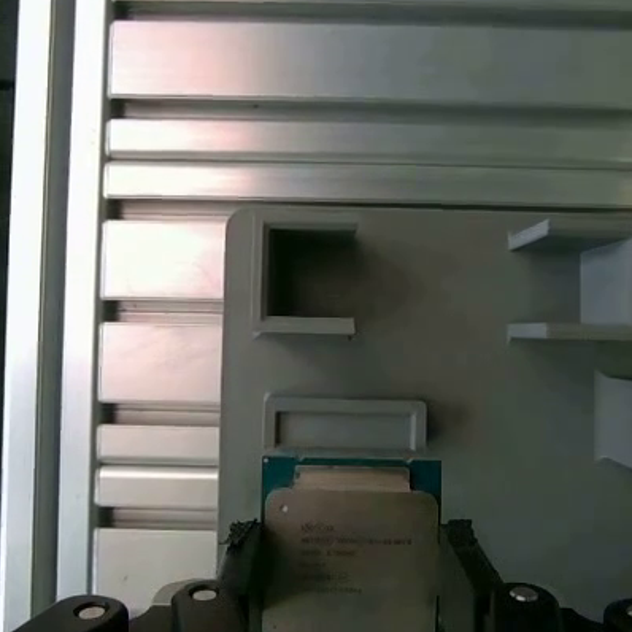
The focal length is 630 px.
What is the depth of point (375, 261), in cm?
23.9
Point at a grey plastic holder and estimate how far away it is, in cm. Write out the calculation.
Location: (608, 246)
Edges: (578, 219), (578, 339)
Span in the image = 339 − 219 = 120 px
Actual span ≈ 3.8 cm
Depth = focal length × actual span / span in the image = 630 × 3.8 / 120 = 19.9 cm
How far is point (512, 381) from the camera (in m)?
0.237
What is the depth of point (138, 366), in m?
0.245
